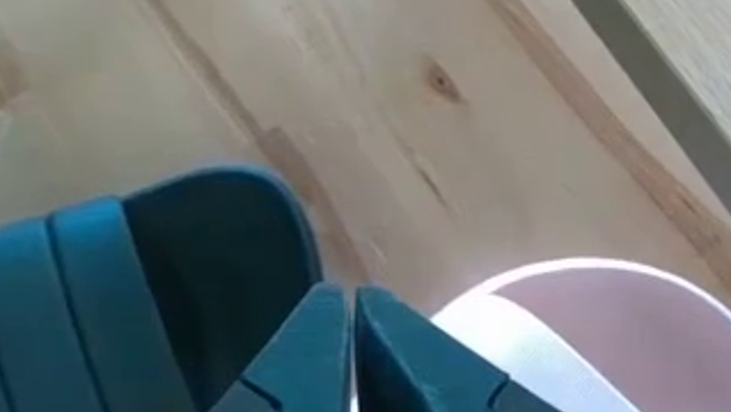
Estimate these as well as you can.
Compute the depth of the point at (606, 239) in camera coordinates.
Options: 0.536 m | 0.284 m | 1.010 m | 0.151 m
0.284 m
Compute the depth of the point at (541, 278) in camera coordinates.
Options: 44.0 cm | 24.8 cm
24.8 cm
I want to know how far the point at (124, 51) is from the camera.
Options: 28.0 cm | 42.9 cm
28.0 cm
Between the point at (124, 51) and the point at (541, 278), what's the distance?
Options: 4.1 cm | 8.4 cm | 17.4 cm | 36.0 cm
17.4 cm
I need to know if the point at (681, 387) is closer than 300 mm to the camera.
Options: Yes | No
Yes
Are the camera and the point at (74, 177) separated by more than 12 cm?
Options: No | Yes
Yes
